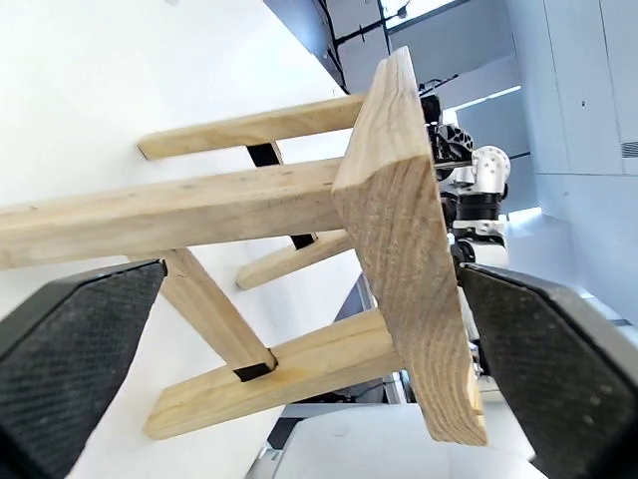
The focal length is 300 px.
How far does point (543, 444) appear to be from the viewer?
67mm

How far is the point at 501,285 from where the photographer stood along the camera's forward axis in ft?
0.232

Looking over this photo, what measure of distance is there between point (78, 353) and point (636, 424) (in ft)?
0.369

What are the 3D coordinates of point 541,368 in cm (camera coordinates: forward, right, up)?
(6.5, 4.8, -2.5)

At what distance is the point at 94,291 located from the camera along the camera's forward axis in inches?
2.77

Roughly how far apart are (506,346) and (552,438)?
0.066ft

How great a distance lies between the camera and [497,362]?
0.259 feet

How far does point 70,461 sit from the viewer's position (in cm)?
7.4

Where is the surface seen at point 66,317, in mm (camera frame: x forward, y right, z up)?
(66, -55, -14)

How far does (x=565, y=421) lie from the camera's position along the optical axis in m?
0.062

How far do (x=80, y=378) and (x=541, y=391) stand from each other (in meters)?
0.104

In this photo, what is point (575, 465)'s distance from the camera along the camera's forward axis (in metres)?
0.062

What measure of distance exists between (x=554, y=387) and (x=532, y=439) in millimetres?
18

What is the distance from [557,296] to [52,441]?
0.117 m

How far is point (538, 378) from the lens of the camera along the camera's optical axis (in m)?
0.065

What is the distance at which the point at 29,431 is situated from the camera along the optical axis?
0.217ft

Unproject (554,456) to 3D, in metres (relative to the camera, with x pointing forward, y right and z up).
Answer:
(0.065, 0.052, -0.044)
